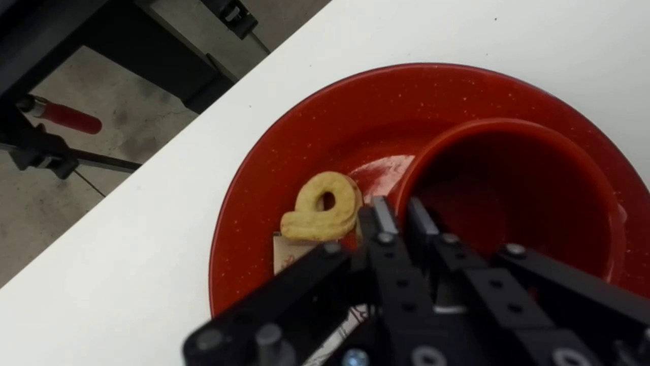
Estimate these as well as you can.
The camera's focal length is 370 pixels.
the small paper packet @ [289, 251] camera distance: 238mm
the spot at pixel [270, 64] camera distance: 269mm
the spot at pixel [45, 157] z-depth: 321mm
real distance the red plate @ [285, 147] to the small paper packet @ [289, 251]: 66mm
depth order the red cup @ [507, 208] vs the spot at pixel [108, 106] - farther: the spot at pixel [108, 106]
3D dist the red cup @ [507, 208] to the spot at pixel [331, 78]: 141mm
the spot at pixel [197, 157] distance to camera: 273mm
